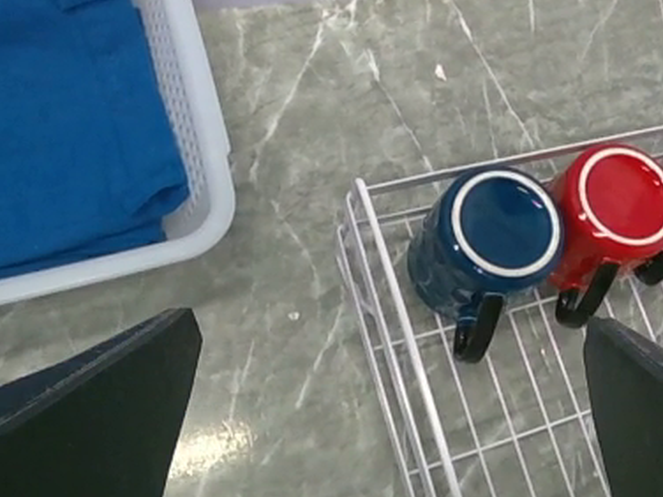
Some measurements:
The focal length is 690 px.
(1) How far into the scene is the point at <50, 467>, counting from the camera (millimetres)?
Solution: 96 mm
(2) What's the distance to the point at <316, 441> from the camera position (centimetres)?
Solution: 49.0 cm
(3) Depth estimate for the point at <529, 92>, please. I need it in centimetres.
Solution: 60.9 cm
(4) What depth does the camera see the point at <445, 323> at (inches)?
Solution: 20.8 in
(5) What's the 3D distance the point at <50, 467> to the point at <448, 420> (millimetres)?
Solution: 437 mm
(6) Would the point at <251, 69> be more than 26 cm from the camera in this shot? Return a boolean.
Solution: True
